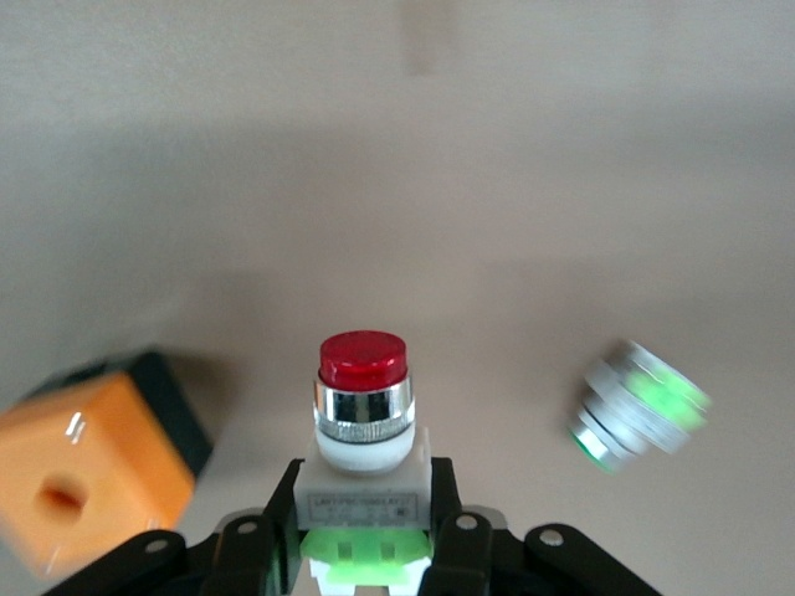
[INFO] the red button observed depth: 127 mm
[INFO] the orange block z-depth: 216 mm
[INFO] estimated width of the red button: 23 mm
